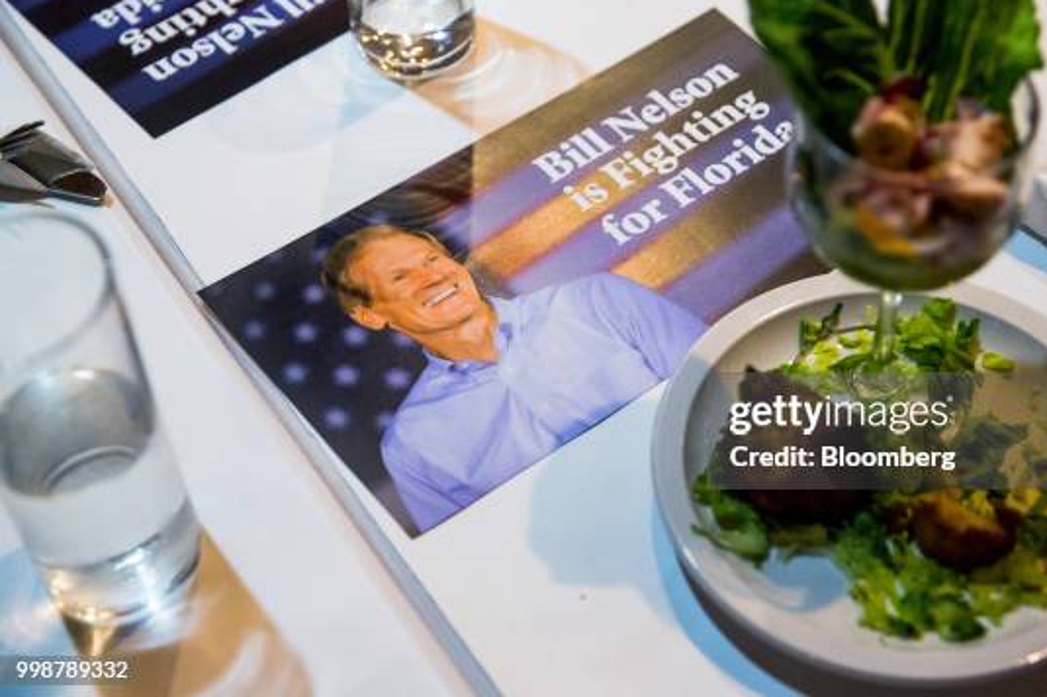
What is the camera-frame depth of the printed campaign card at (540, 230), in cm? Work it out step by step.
Edges: (266, 382), (785, 97)
Actual size parallel to the image plane ~ 30.5 cm
Size in pixels = sqrt((785 - 266)**2 + (382 - 97)**2) = 592 px
Focal length ~ 1510 px
Distance from the camera = focal length * actual size / size in pixels = 1510 * 30.5 / 592 = 77.8 cm
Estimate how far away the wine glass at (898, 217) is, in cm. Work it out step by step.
Edges: (1031, 80), (884, 352)
Actual size parallel to the image plane ~ 11.3 cm
Size in pixels = sqrt((1031 - 884)**2 + (352 - 80)**2) = 309 px
Distance from the camera = focal length * actual size / size in pixels = 1510 * 11.3 / 309 = 55.2 cm
